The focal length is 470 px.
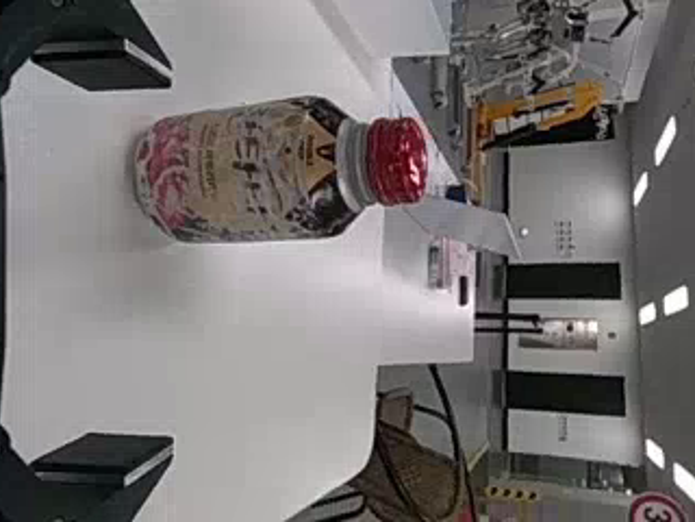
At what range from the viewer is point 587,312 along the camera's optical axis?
7.998 m

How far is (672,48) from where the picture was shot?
5.827 m

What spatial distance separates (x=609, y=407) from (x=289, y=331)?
29.339ft

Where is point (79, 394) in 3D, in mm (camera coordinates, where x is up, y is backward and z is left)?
(-56, -208, 111)

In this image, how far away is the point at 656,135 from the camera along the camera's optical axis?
6.642m

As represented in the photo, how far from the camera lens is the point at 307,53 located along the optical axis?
395mm

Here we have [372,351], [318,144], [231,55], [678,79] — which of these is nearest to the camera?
[318,144]

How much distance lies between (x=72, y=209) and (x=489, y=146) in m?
7.236

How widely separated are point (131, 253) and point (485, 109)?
20.995 feet

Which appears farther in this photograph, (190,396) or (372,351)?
(372,351)

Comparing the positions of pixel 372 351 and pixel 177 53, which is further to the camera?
pixel 372 351

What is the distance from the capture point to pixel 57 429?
200 millimetres

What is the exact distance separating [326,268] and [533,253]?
28.414ft

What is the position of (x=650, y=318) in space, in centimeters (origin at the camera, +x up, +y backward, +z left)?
(-93.2, -708.2, -487.7)

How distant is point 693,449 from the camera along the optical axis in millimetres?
5122

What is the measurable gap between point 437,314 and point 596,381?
7961 mm

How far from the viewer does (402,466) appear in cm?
129.9

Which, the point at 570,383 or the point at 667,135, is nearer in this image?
the point at 667,135

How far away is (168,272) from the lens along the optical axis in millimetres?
254

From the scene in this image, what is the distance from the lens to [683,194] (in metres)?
5.509

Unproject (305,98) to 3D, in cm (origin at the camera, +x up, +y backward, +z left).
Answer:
(7.1, -21.1, 1.8)

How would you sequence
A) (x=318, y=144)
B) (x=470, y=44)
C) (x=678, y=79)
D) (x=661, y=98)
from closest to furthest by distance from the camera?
1. (x=318, y=144)
2. (x=470, y=44)
3. (x=678, y=79)
4. (x=661, y=98)

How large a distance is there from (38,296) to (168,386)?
83 millimetres
